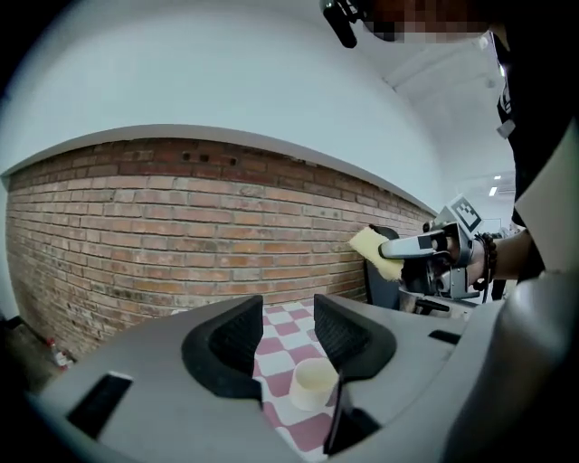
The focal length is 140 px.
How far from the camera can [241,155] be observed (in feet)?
1.77

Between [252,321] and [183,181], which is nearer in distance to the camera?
[252,321]

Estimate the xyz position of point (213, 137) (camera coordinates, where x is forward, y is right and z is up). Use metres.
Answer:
(0.420, -0.284, 0.350)

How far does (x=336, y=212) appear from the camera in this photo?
0.74 m

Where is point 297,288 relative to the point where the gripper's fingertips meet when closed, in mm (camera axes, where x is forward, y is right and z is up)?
(541, 31, -243)

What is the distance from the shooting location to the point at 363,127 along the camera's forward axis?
0.64m

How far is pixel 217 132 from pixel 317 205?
0.54 m

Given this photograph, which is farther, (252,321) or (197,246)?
(197,246)

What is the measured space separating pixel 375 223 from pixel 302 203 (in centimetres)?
61.1

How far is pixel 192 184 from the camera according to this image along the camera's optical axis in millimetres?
468

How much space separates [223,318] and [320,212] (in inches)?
26.60

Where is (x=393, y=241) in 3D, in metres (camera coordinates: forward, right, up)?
(0.172, 0.152, -0.018)

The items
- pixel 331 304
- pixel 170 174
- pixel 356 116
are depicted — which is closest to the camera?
pixel 331 304

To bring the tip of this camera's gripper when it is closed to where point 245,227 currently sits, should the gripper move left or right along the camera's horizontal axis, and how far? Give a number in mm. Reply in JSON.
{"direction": "left", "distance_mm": 190}

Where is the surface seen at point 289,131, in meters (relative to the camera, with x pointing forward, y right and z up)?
(0.465, -0.001, 0.382)

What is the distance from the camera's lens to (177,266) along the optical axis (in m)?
0.45

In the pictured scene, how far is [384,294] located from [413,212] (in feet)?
3.78

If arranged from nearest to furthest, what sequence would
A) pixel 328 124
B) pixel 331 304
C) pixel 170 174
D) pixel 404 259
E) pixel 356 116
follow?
pixel 331 304, pixel 404 259, pixel 170 174, pixel 328 124, pixel 356 116

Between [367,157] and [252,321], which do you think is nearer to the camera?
[252,321]

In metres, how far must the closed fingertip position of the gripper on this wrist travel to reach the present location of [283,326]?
0.47

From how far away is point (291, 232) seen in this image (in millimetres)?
636

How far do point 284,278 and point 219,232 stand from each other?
0.35m

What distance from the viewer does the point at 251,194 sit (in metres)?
0.56

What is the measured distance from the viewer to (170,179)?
431 mm

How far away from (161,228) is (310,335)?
0.69m

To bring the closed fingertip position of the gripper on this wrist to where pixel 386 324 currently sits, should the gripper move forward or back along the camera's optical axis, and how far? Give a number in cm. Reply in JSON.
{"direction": "back", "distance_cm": 5.8}

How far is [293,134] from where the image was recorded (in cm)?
47.2
